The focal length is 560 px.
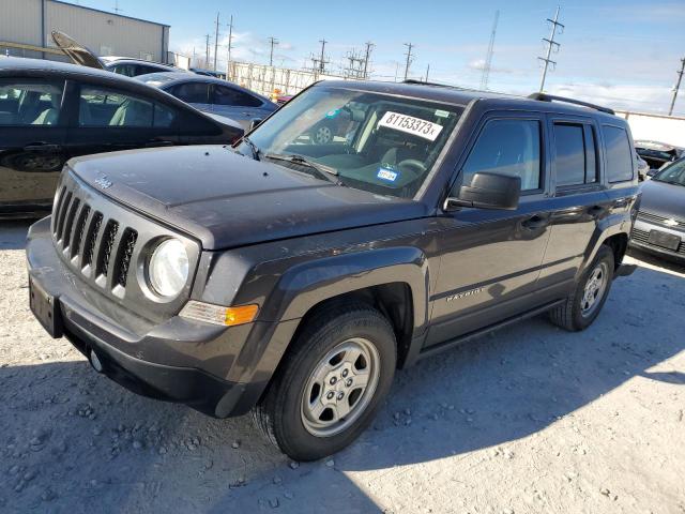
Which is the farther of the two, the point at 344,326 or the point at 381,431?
the point at 381,431

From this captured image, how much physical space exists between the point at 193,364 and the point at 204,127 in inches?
180

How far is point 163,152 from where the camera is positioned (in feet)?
11.0

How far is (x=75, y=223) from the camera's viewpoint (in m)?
2.73

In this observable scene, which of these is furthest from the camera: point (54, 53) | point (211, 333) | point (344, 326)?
point (54, 53)

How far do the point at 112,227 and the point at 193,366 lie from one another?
30.9 inches

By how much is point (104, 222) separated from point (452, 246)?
1.76 metres

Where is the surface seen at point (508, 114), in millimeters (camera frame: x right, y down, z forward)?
(1033, -887, 3469)

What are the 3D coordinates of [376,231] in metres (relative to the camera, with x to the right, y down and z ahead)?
(0.16, -0.12, 2.67)

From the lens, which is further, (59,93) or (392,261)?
(59,93)

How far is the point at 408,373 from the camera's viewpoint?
12.6 ft

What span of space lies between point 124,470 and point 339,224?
4.95 ft

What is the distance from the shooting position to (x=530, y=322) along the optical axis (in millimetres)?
5117

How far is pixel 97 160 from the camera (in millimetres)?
3123

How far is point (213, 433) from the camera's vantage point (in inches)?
115

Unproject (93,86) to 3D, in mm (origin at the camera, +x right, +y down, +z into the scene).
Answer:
(-2405, -1650, 5402)

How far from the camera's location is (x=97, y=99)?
17.9 feet

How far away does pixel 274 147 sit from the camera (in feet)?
11.8

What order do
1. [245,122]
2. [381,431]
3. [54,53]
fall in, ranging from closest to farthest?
[381,431] → [245,122] → [54,53]

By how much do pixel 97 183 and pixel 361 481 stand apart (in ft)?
6.38

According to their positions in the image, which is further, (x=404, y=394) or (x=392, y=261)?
(x=404, y=394)

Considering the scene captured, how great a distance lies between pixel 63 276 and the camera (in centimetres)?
269

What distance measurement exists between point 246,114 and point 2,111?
6.67m
